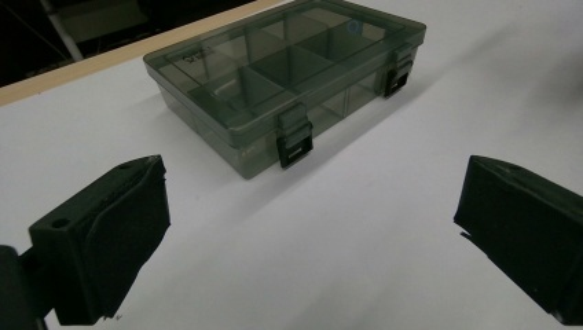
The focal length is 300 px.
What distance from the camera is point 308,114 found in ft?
0.662

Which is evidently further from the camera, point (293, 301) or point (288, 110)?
point (288, 110)

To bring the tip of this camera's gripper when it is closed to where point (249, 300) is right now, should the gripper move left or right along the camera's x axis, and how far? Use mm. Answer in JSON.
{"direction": "left", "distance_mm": 30}

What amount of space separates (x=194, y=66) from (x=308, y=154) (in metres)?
0.108

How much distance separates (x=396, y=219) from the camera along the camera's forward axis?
0.174 m

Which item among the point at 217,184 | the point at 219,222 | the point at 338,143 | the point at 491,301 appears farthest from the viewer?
the point at 338,143

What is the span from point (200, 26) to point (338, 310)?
0.446 m

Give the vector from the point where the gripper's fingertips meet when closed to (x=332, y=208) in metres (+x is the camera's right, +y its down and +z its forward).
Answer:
(0.015, 0.019, 0.068)

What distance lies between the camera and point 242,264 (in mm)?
159

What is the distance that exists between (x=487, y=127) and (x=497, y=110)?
0.087 feet

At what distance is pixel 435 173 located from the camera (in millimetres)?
197

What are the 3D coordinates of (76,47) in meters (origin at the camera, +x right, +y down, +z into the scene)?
(-0.976, -0.535, 1.342)

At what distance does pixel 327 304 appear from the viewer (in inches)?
5.64

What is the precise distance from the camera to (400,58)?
0.769 ft

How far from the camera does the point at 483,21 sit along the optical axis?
1.189 ft

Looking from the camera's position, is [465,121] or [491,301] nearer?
[491,301]

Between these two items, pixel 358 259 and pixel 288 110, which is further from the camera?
pixel 288 110

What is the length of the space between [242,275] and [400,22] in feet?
0.788

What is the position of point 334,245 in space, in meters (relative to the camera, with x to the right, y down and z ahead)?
(0.024, 0.044, 0.165)

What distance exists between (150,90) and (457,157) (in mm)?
273

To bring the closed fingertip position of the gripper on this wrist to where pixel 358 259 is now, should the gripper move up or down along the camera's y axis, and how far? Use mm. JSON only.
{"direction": "down", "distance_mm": 43}

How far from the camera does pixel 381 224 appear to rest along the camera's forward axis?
17.2 cm

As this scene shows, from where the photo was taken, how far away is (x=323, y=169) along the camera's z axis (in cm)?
20.4

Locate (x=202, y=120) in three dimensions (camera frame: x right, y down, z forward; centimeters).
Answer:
(-5.7, -2.9, 19.1)

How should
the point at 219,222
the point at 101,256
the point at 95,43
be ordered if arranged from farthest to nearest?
1. the point at 95,43
2. the point at 219,222
3. the point at 101,256

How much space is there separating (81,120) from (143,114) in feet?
0.178

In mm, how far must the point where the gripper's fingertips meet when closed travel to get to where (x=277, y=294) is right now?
68
